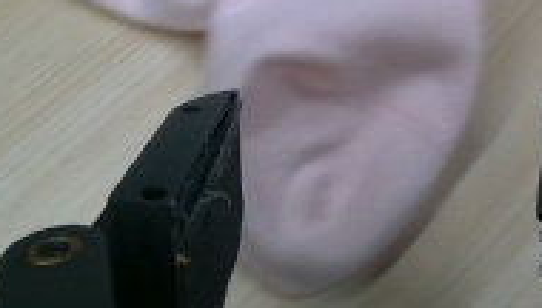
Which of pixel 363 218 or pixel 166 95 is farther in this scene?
pixel 166 95

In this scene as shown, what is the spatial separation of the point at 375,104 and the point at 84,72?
75mm

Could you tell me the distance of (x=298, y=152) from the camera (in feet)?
0.437

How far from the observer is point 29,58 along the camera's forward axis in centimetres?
16.4

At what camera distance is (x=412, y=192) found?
13.3 cm

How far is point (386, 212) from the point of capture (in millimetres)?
134

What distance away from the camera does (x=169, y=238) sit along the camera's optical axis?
2.77 inches

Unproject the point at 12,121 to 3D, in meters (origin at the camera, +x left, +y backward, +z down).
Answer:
(0.062, -0.157, -0.008)

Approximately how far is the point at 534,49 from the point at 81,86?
0.375 feet

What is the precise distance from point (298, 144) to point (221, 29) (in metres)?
0.029

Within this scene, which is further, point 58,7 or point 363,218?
point 58,7

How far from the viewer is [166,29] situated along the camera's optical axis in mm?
163

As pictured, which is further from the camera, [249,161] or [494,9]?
[494,9]

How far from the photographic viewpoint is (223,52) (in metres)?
0.128

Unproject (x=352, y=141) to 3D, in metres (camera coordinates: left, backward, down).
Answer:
(-0.018, -0.134, -0.003)

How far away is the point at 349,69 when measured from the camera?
128 millimetres

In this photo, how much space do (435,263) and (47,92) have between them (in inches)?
4.02

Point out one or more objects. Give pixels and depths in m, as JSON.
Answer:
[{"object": "sock", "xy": [349, 38], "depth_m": 0.125}]
